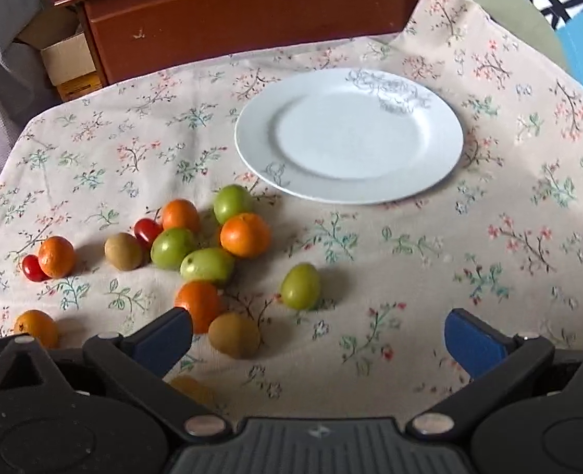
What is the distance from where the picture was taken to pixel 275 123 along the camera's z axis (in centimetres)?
35.8

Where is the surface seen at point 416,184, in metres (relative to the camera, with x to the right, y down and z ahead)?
(0.095, -0.040, 0.284)

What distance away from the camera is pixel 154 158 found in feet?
1.151

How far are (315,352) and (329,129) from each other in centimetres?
21.1

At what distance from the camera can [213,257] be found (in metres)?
0.244

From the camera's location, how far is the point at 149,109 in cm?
41.1

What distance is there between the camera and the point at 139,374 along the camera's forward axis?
7.4 centimetres

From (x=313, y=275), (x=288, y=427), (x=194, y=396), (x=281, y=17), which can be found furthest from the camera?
(x=281, y=17)

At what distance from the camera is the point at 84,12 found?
0.370 metres

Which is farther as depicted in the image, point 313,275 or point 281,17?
point 281,17

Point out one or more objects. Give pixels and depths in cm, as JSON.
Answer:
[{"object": "cloth", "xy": [506, 287], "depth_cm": 23.0}, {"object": "kiwi", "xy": [234, 335], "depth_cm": 20.9}, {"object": "plate", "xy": [444, 131], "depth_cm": 32.5}, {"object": "green fruit", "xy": [301, 286], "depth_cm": 22.9}]

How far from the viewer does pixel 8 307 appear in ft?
0.841

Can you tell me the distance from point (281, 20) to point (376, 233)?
1.020 ft

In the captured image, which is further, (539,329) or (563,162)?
(563,162)

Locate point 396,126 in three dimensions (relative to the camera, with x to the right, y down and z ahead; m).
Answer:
(0.098, -0.103, 0.344)

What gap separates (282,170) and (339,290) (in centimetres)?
11.2

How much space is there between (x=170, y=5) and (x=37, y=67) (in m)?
0.313

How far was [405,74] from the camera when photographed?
409 mm
